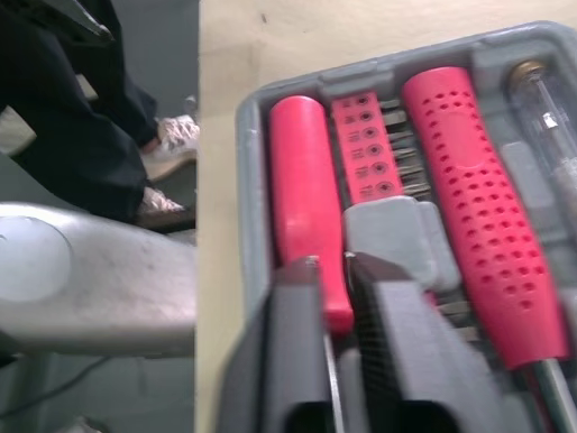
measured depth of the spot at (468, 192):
12.8 centimeters
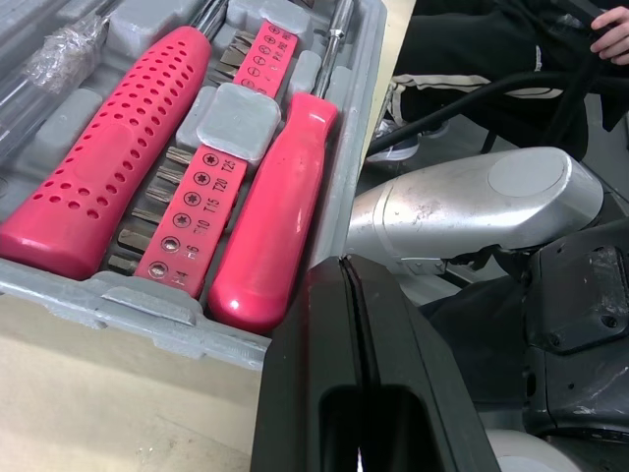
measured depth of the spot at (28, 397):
8.9 centimeters
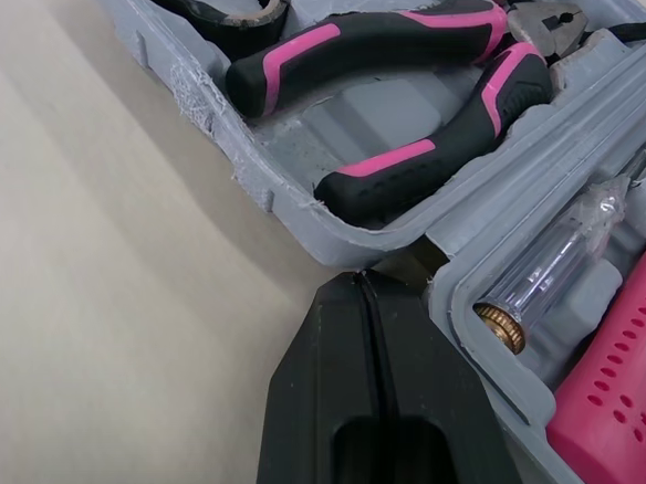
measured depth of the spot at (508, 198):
10.5 centimeters
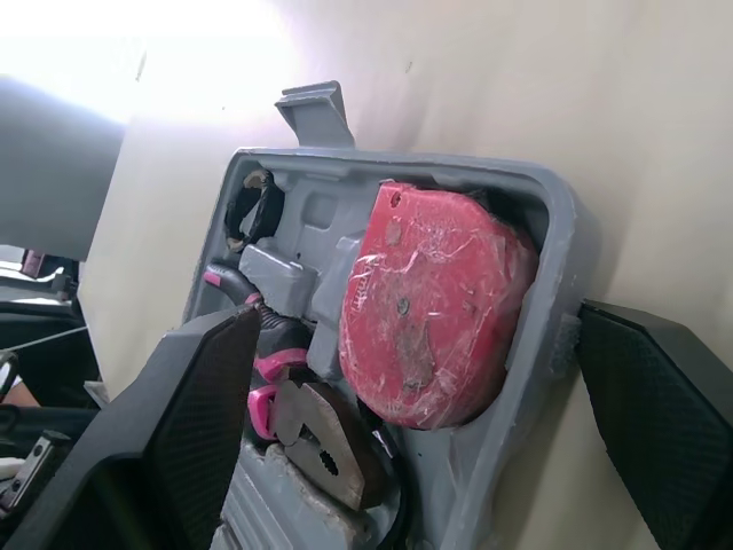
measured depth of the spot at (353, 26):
20.1 centimeters
